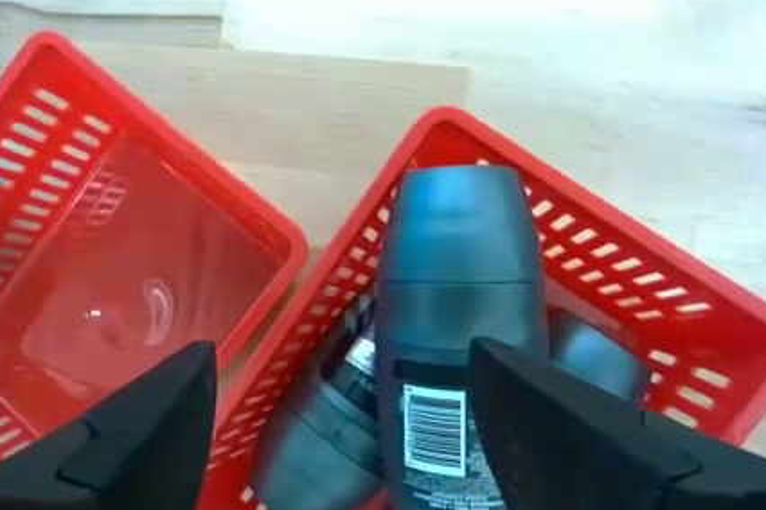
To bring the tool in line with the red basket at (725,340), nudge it right.
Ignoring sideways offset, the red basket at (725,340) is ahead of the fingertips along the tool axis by 4.9 centimetres.
